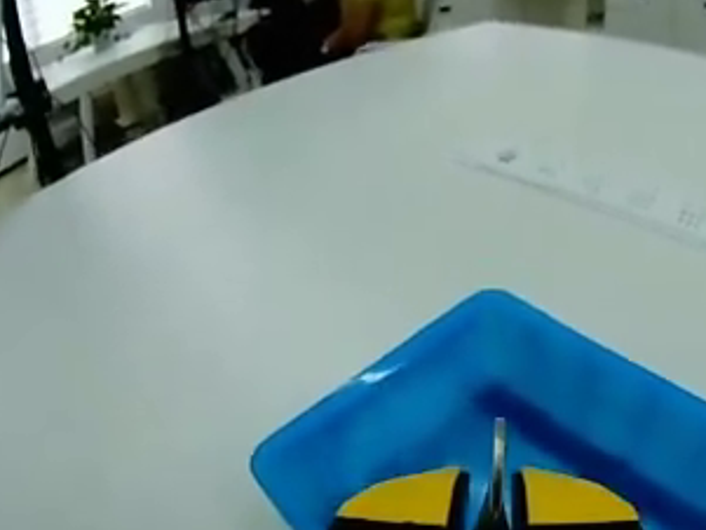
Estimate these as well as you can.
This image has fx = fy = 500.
The point at x=392, y=493 is at a depth of 92 millimetres.
Measured from the camera, the point at x=165, y=413 is 249 millimetres away.
Along the camera's viewing axis, the point at x=315, y=521 is 156 millimetres out.
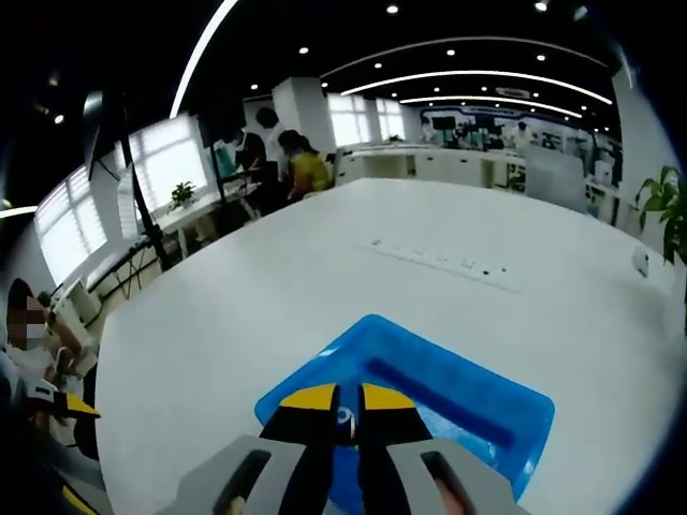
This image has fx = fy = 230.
The container at x=472, y=402 is at a depth of 132 millimetres.
Measured from the camera, the point at x=486, y=102 is 3312 millimetres away.
Along the camera's viewing axis, the point at x=349, y=344 is 172 millimetres out.
